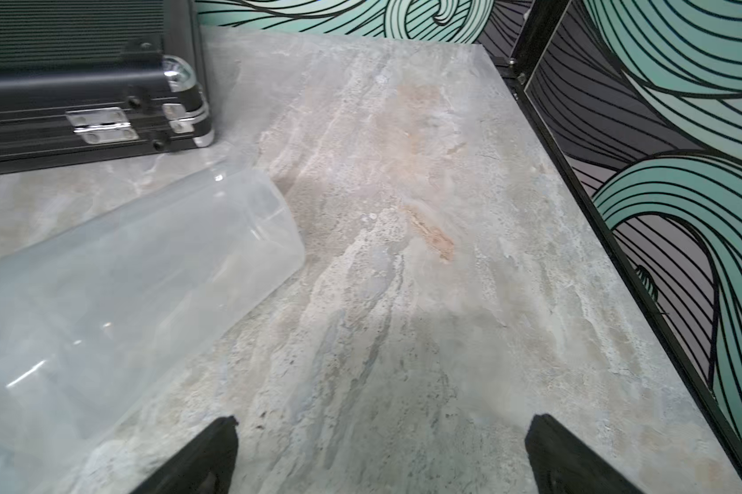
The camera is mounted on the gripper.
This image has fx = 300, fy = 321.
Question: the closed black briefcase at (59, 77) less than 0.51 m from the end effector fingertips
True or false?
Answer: true

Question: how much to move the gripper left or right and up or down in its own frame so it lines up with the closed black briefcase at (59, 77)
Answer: left by 0.205 m and up by 0.101 m

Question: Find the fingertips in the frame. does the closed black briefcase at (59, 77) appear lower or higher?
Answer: higher

